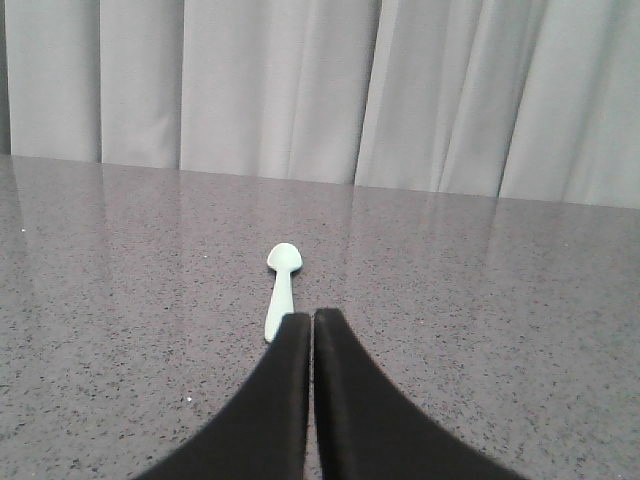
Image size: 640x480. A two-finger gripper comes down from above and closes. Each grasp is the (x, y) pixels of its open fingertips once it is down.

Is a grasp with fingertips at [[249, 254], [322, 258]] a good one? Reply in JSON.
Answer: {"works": false, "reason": "off_balance"}

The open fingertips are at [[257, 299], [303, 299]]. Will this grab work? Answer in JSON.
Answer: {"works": true}

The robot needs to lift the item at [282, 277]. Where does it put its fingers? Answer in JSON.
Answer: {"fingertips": [[262, 286], [302, 289]]}

